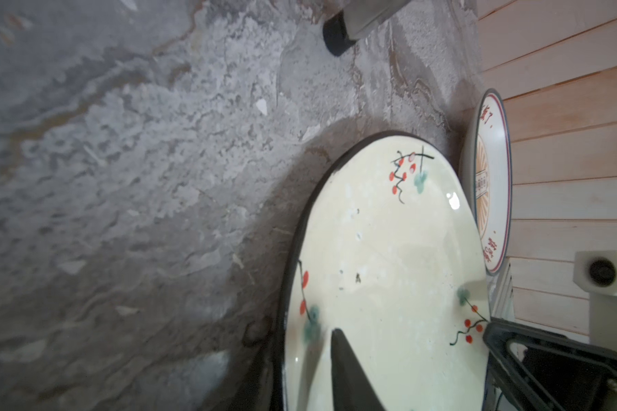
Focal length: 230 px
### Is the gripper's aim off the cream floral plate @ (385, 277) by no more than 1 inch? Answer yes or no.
no

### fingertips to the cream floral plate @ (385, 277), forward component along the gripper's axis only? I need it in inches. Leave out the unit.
1.5

